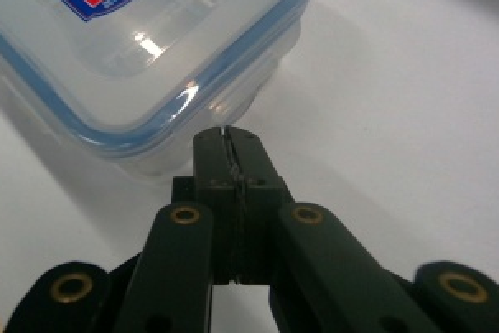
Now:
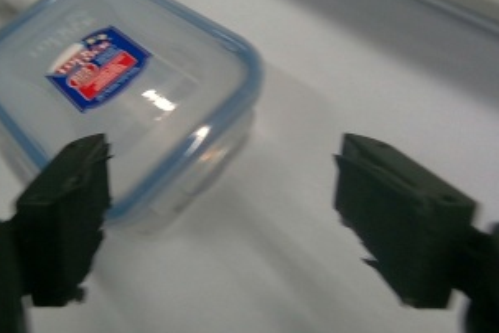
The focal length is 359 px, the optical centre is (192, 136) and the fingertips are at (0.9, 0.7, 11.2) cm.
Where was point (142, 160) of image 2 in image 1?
[164, 81]
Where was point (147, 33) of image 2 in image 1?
out of view
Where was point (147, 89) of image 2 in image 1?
out of view
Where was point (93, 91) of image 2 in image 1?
out of view
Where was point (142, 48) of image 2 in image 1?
out of view
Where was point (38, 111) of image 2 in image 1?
[29, 19]
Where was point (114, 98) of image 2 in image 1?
[125, 4]
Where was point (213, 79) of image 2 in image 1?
out of view
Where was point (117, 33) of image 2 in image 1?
out of view
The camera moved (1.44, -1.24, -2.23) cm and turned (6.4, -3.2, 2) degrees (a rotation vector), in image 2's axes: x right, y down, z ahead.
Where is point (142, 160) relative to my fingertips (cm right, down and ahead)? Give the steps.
In image 1: (164, 81)
Lens distortion: small
Without the rotation = (164, 81) rotated by (-6.4, 3.2, -2) degrees = (183, 122)
Shift in x = 183 - 142 = 41 px
Pixels from centre = 183 - 192 = -9 px
Depth = (focal length · move right - pixels from centre · move ahead) / shift = (359 · 1.44 - (-9) · (-2.23)) / 41 = (516.96 - 20.07) / 41 = 496.89 / 41 = 12.1 cm
Right of the camera = (x - centre x) · depth / focal length = (142 - 192) · 12.1 / 359 = -1.7 cm
Down from the camera = (y - centre y) · depth / focal length = (160 - 136) · 12.1 / 359 = 0.8 cm
From the fingertips = (right, down, depth) - fingertips = (-1.7, 0.8, 12.1) - (0.9, 0.7, 11.2) = (-2.6, 0.1, 0.9) cm
Between the fingers? maybe
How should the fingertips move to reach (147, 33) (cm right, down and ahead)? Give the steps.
In image 1: out of view, so can't triangulate
Depth by eye ≈ 15.1 cm
Right of the camera = (x - centre x) · depth / focal length = (147 - 192) · 15.1 / 359 = -1.9 cm
Down from the camera = (y - centre y) · depth / focal length = (33 - 136) · 15.1 / 359 = -4.3 cm
From the fingertips = (right, down, depth) - fingertips = (-1.9, -4.3, 15.1) - (0.9, 0.7, 11.2) = (-2.8, -5.0, 3.9) cm
Between the fingers? no
